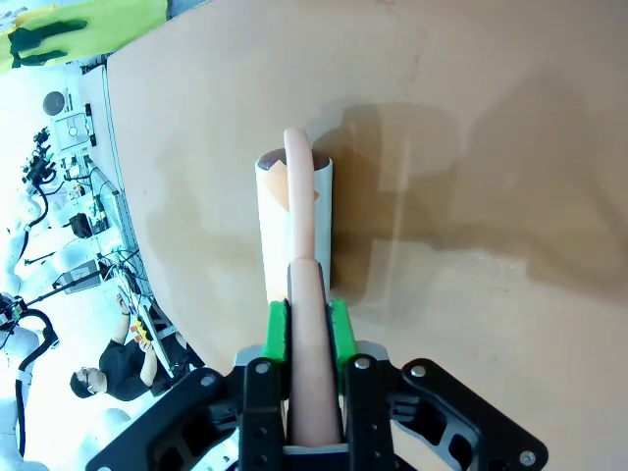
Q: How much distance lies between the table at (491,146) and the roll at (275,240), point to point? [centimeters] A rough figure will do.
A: 13 centimeters
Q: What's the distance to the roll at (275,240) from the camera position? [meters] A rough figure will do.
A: 0.21 meters
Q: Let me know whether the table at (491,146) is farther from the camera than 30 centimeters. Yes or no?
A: no
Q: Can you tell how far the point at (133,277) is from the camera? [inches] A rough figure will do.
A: 66 inches
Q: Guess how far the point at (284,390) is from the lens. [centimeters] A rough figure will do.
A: 12 centimeters
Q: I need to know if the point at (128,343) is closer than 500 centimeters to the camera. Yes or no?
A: yes
